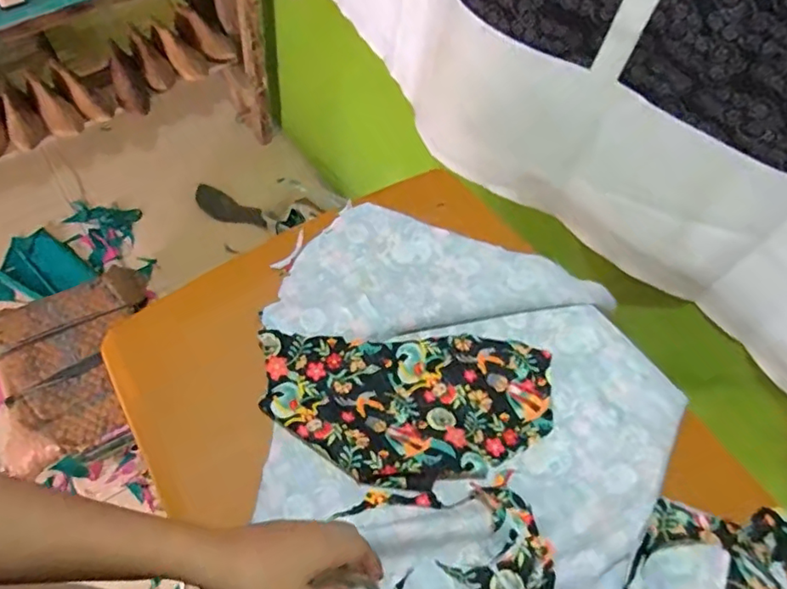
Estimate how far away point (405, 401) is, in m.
0.557
